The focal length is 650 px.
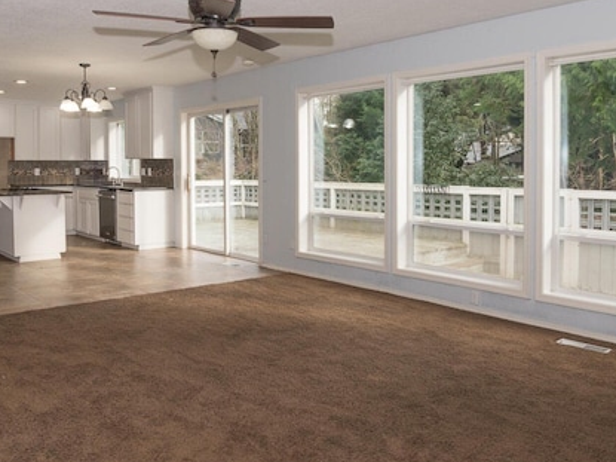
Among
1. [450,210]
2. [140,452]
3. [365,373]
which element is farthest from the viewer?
[450,210]

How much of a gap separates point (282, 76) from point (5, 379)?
4.83 m

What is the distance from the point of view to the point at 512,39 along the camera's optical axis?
17.3 ft

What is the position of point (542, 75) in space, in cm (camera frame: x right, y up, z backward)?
(181, 121, -508)

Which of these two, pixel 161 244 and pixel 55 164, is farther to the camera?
pixel 55 164

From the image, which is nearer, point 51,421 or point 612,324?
point 51,421

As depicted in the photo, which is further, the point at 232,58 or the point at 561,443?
the point at 232,58

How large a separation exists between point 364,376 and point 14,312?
3230 millimetres

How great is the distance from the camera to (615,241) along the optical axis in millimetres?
4962

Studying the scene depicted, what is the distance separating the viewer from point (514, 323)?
5.30 meters

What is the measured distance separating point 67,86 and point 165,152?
65.8 inches

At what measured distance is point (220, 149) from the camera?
8.98 metres

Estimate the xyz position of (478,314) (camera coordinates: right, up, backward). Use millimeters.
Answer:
(1447, -706, -5592)

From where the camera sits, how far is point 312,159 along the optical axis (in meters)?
7.47

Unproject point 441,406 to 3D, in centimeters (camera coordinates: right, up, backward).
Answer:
(71, -93, -349)

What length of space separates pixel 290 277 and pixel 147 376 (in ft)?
11.6

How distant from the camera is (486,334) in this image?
494 cm

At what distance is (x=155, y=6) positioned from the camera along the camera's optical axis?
15.8ft

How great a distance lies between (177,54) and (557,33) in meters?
3.77

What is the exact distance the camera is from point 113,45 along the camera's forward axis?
6.23 metres

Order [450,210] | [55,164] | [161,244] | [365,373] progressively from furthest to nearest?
[55,164]
[161,244]
[450,210]
[365,373]

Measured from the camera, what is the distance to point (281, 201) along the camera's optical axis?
7685 millimetres

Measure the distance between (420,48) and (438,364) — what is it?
3106mm
